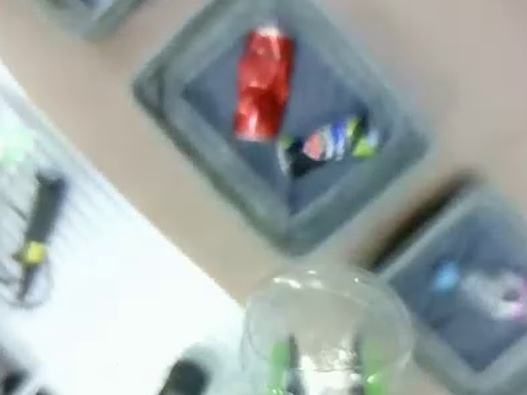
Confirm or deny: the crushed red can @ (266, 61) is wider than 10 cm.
no
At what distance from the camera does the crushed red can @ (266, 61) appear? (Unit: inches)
20.0
